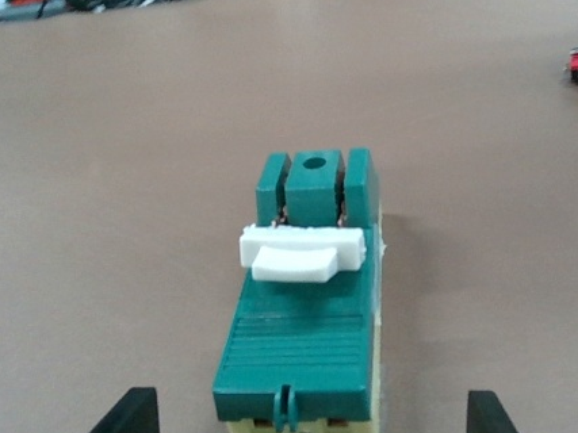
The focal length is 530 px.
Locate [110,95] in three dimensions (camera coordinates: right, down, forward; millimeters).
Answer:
(-145, -99, 446)

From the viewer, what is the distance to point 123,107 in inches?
16.42

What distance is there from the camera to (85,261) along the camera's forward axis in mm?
256

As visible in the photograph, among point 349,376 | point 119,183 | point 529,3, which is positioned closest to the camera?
point 349,376

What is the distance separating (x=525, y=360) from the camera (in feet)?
0.541

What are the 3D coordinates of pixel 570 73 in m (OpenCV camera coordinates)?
(0.192, -0.098, 0.339)

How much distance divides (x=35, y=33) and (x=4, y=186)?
417mm

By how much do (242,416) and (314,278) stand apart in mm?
43

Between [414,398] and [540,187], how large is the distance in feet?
0.441

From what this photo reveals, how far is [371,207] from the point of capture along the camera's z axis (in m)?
0.192

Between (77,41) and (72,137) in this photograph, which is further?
(77,41)

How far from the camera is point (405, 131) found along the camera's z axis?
12.20 inches

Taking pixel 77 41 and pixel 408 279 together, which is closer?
pixel 408 279

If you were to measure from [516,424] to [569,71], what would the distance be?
0.912ft

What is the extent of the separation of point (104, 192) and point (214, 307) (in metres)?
0.130

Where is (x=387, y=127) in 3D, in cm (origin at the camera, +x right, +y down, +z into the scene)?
(6.1, -5.4, 31.9)

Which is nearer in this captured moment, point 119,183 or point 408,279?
point 408,279

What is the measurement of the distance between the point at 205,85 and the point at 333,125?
0.471 feet

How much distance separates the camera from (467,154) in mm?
277

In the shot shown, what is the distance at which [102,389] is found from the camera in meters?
0.191

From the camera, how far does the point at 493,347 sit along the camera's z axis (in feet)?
0.564

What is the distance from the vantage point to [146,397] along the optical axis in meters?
0.148

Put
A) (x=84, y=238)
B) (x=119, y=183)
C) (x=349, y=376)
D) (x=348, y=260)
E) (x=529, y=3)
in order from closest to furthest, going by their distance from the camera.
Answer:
(x=349, y=376) < (x=348, y=260) < (x=84, y=238) < (x=119, y=183) < (x=529, y=3)
